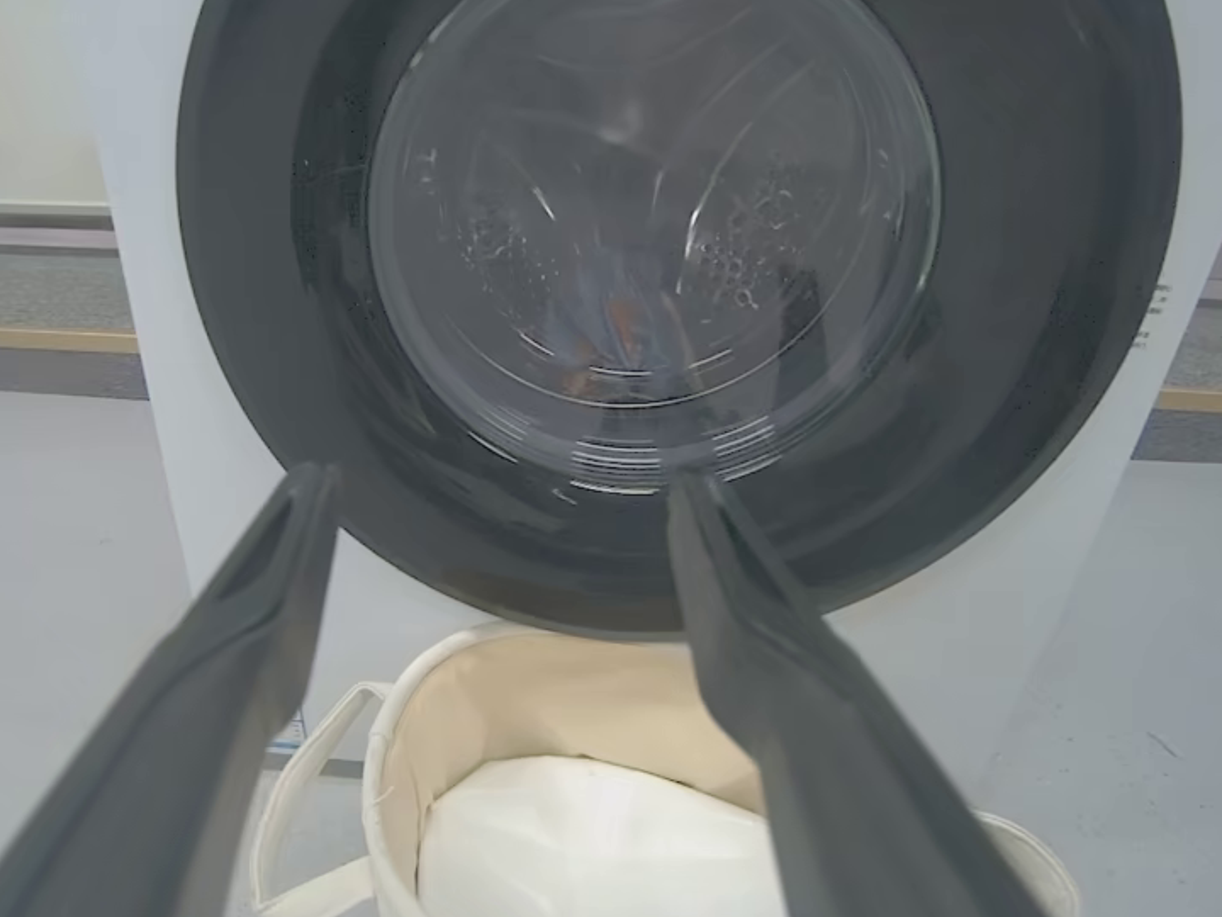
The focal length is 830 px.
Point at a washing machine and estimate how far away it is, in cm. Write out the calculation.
Position in the image: (681, 133)
Opposite edges: (131, 297), (1197, 297)
Apparent size = 1197 - 131 = 1066 px
Actual size ≈ 58.0 cm
Distance from the camera = focal length × actual size / apparent size = 830 × 58.0 / 1066 = 45.2 cm
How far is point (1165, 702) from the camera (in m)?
0.780
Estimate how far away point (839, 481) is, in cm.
46.7
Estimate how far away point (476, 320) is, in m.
0.494
